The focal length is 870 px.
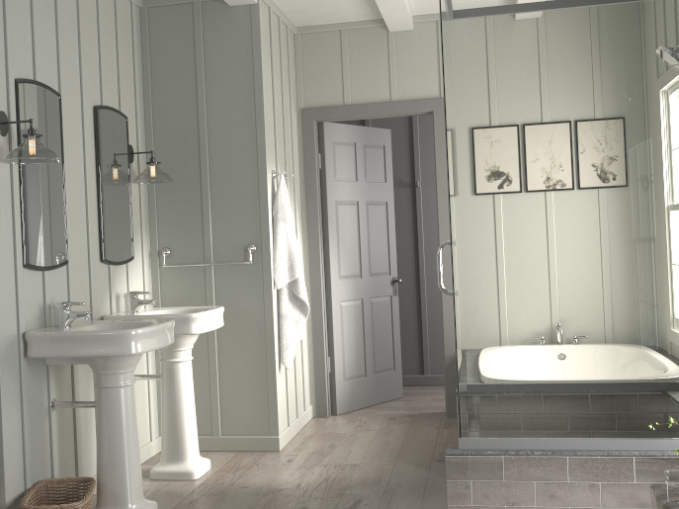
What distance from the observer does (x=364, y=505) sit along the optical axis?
4097mm

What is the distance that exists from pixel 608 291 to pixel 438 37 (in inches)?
132

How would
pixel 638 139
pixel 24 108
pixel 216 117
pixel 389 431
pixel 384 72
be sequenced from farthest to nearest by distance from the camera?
pixel 384 72, pixel 389 431, pixel 216 117, pixel 24 108, pixel 638 139

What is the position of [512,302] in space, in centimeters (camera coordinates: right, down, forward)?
(62, 17, 317)

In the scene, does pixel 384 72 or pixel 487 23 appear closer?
pixel 487 23

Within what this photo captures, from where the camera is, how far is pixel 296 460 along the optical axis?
5006 mm

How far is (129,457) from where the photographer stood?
391 cm

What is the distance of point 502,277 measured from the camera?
317cm

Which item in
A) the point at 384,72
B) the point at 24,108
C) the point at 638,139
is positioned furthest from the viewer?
the point at 384,72

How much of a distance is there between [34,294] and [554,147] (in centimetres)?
235

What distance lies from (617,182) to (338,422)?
3378 mm

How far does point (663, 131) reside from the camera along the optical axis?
3076mm

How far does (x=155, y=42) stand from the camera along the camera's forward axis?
5309mm

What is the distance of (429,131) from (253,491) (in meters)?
3.90

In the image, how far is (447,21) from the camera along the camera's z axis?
3188mm

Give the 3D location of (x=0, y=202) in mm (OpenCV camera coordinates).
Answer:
(-1446, -223, 3659)

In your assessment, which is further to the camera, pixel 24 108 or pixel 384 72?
pixel 384 72

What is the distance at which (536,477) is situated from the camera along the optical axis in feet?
10.3

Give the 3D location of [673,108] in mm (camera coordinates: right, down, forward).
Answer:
(1151, -505, 3068)

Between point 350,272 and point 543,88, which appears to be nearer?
point 543,88

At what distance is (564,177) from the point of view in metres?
3.13

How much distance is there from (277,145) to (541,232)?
2654 millimetres

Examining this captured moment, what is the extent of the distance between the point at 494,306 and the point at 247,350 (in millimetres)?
2383
